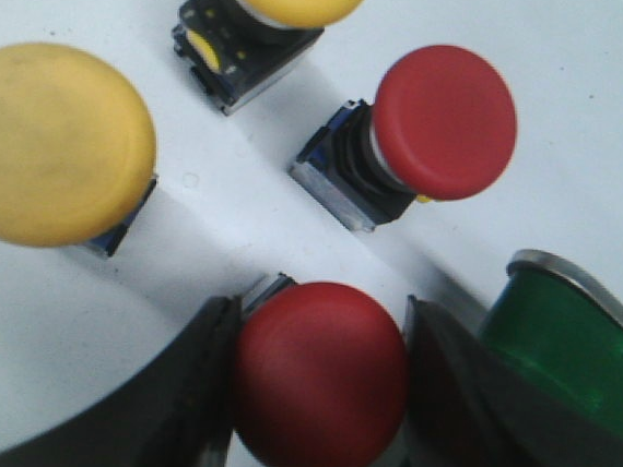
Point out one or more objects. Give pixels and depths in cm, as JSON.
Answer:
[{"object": "red button", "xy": [316, 396], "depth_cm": 10.5}]

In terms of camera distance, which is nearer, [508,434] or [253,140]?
[508,434]

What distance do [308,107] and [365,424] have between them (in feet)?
0.408

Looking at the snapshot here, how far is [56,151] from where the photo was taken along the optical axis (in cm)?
9.9

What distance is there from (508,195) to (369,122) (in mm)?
110

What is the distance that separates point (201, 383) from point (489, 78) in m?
0.098

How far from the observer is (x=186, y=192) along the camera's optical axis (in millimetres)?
181

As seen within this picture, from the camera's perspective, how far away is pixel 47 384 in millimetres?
165

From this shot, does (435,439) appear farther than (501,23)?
No

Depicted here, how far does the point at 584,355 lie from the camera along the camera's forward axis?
0.141 metres

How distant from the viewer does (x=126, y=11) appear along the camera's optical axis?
0.583 ft

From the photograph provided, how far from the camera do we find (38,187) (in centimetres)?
9.8

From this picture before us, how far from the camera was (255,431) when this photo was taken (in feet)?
0.344

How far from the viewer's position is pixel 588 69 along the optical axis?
0.243 m

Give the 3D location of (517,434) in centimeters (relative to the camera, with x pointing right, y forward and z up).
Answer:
(2.6, 7.0, -2.6)

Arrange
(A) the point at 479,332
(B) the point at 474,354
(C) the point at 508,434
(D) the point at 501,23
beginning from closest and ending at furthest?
(C) the point at 508,434 → (B) the point at 474,354 → (A) the point at 479,332 → (D) the point at 501,23

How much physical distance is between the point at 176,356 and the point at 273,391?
0.073 ft

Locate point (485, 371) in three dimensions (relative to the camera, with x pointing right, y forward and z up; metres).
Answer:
(0.029, 0.090, -0.023)
